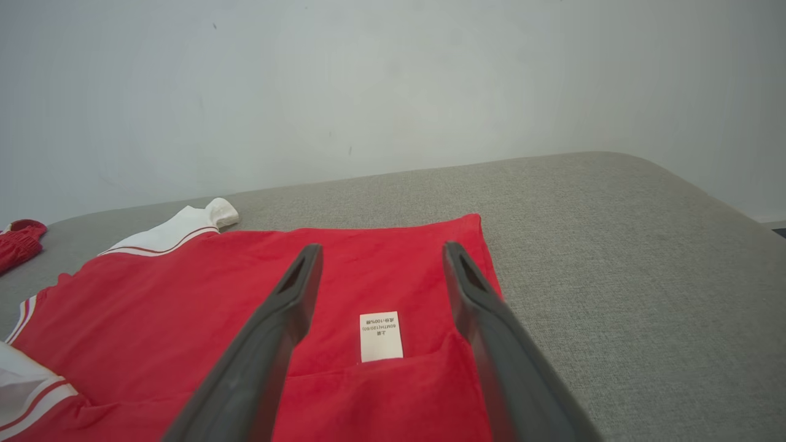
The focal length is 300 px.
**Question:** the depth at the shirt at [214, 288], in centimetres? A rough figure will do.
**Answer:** About 26 cm.

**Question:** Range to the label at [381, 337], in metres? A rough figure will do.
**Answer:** 0.19 m from the camera.

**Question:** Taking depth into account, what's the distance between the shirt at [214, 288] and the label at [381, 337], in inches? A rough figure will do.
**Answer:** They're about 6 in apart.

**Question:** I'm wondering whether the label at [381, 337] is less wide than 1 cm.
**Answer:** No.

